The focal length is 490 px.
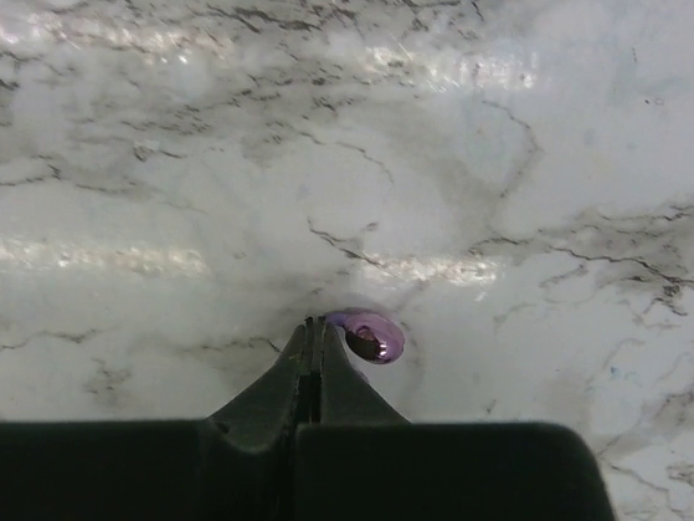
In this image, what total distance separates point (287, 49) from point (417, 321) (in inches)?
3.46

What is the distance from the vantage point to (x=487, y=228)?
14.9 cm

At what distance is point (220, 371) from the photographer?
153 mm

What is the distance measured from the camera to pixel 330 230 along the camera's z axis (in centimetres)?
14.4

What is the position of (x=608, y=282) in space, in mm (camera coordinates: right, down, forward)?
(85, 7, 159)

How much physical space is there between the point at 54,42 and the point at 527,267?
0.146 meters

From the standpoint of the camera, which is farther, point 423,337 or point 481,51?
point 423,337

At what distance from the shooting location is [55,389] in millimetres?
149

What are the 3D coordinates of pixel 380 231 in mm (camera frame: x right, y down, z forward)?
(10, -8, 145)

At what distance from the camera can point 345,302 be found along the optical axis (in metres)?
0.151

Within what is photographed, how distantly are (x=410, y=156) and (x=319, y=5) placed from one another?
4.6 centimetres

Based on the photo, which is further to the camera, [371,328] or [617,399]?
[617,399]

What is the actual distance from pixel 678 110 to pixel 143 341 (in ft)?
0.570

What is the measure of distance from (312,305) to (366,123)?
5.6 centimetres

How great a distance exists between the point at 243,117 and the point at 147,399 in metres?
0.093

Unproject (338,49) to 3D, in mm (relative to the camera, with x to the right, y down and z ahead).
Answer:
(-2, -55, 129)

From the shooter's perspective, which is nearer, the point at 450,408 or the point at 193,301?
the point at 193,301

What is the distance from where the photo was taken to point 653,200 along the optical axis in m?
0.152

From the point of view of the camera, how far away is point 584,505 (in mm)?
30

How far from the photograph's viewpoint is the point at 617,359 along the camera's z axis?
0.552ft

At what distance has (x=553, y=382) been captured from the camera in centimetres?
16.8
